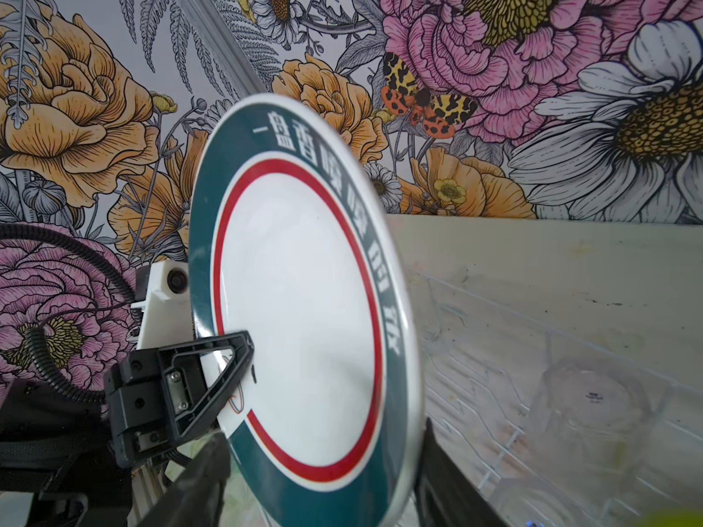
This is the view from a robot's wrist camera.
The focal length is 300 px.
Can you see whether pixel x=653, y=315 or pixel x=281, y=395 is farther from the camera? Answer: pixel x=653, y=315
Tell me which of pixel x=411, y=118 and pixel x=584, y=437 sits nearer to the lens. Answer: pixel x=584, y=437
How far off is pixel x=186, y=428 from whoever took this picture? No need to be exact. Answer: 18 cm
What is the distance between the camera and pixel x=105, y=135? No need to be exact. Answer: 48 cm
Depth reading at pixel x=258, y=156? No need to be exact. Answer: 13 cm
